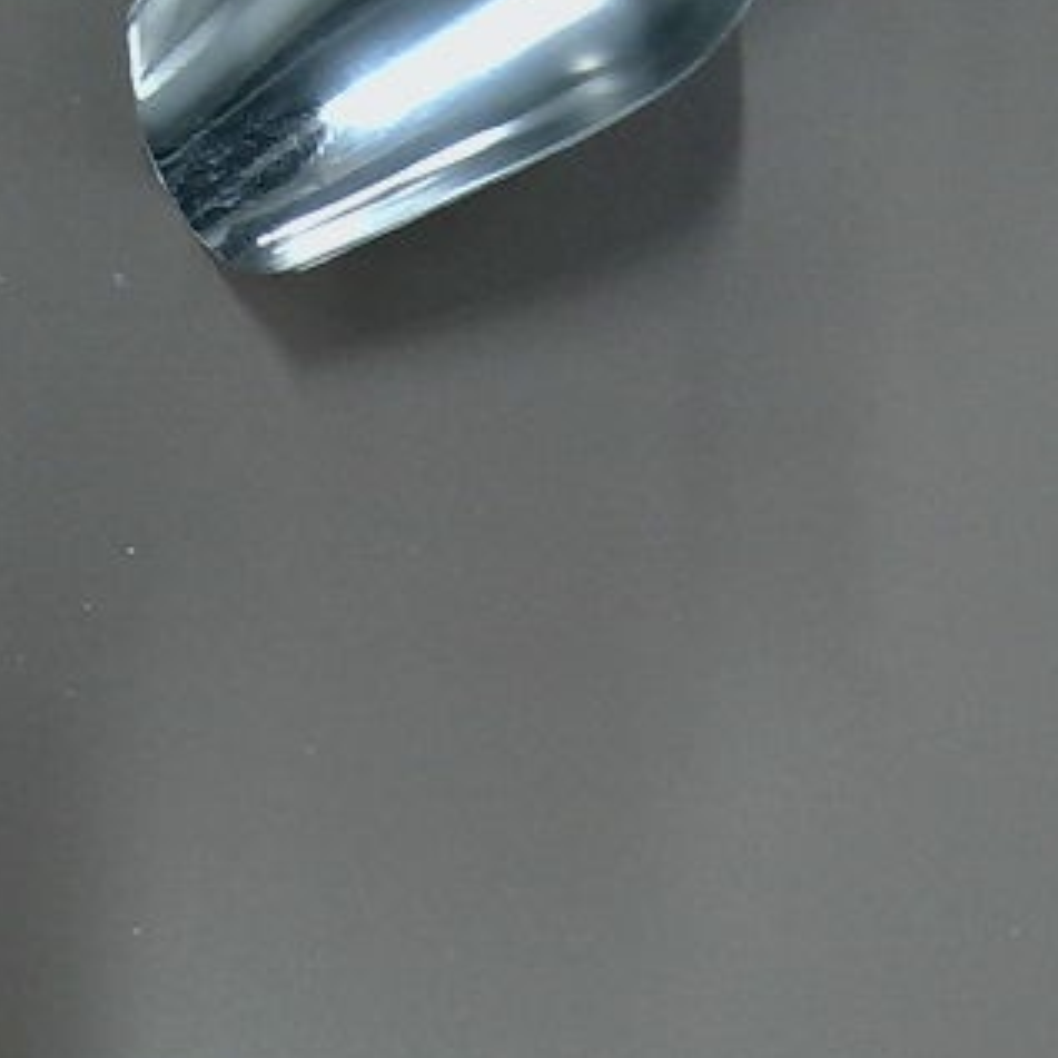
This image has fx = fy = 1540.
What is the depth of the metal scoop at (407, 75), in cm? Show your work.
True size ≈ 12.0 cm
Endpoints: (128, 75), (692, 75)
Size in pixels = 692 - 128 = 564 px
Depth = focal length · true size / size in pixels = 1540 · 12.0 / 564 = 32.8 cm
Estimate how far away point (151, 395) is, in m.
0.351
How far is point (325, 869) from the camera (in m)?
0.348
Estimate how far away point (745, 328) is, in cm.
34.9
